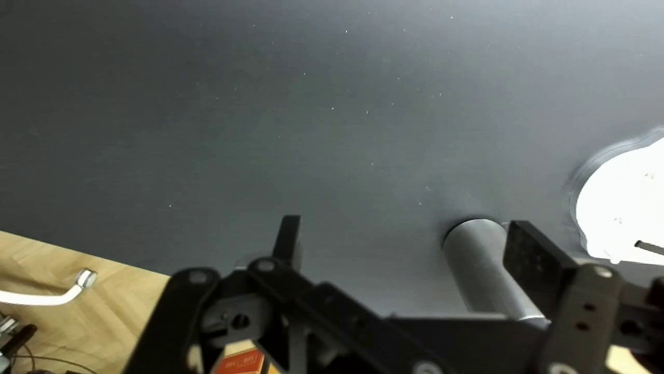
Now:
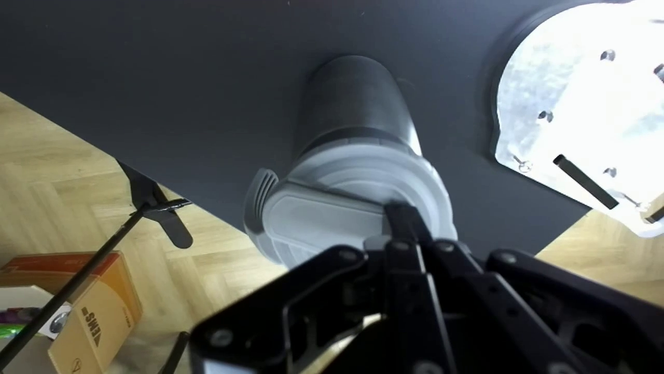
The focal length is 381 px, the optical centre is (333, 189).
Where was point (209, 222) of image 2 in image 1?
hidden
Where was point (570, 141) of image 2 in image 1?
[642, 230]
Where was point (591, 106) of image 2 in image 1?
[649, 206]
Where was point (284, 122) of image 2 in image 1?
[430, 267]
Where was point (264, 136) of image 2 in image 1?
[419, 279]
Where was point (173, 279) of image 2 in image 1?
hidden
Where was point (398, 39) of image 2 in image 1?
[496, 202]
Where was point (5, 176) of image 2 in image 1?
hidden
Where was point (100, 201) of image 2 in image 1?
hidden
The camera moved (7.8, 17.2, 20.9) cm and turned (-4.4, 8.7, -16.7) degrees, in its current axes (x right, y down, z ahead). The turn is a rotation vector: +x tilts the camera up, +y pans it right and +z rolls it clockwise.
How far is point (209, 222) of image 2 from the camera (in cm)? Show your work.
In image 1: hidden, so can't triangulate
Depth by eye ≈ 135.4 cm
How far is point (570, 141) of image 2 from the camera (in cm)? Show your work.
In image 1: (642, 230)
Lens distortion: small
With the camera's turn undone = (642, 230) rotated by (4.4, -8.7, 16.7) degrees = (536, 268)
Shift in y = 268 - 141 = 127 px
Pixels from centre = 268 - 189 = 79 px
Depth = (focal length · move down - pixels from centre · move ahead) / shift = (381 · 17.2 - 79 · 20.9) / 127 = (6553.2 - 1651.1) / 127 = 4902.1 / 127 = 38.6 cm
